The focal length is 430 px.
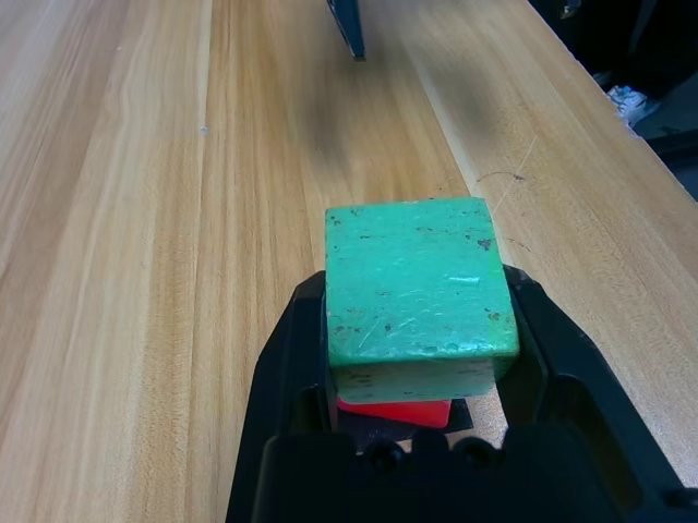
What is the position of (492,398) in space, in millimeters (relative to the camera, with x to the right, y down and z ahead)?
(52, 50, 158)

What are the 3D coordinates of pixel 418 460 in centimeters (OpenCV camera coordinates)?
(0.9, 2.8, 6.0)

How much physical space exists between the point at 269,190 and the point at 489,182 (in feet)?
0.373

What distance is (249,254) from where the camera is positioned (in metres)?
0.211

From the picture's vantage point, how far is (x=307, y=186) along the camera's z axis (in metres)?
0.230

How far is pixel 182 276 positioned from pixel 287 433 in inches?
6.05

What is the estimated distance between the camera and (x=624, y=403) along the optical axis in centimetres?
7.4

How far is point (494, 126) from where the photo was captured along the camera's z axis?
234 mm

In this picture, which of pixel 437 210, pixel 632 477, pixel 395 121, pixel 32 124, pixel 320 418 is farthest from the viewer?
pixel 32 124

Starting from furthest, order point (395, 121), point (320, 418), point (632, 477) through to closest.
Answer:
point (395, 121) > point (320, 418) > point (632, 477)

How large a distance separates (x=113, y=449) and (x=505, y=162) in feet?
0.716

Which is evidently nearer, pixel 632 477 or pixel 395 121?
pixel 632 477

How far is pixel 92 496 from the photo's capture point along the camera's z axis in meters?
0.159

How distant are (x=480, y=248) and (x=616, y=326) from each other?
0.097 m

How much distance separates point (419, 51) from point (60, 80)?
10.69 inches

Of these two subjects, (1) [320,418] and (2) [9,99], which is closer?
(1) [320,418]

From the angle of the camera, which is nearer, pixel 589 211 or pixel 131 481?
pixel 131 481

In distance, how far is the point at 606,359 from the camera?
0.159 metres

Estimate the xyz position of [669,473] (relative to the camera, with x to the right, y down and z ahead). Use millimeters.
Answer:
(47, 31, 63)

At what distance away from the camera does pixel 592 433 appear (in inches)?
2.94

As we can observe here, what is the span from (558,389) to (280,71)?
0.275 meters

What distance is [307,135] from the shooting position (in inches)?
9.94

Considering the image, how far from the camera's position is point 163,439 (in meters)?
0.167
